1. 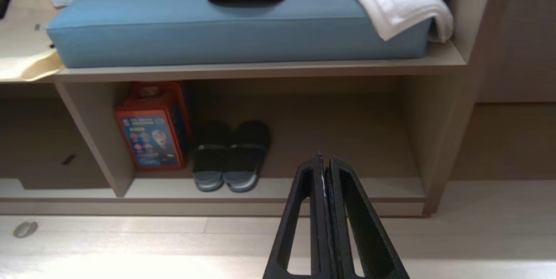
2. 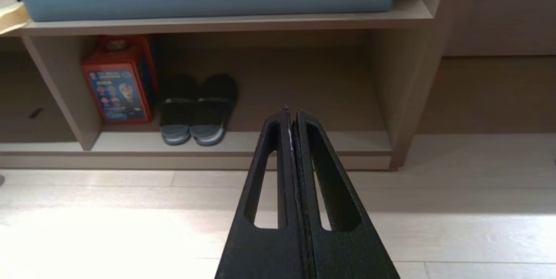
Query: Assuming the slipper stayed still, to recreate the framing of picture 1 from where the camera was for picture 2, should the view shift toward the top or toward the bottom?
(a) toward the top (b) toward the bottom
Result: (a)
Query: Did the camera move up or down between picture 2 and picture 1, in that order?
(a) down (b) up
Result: (b)
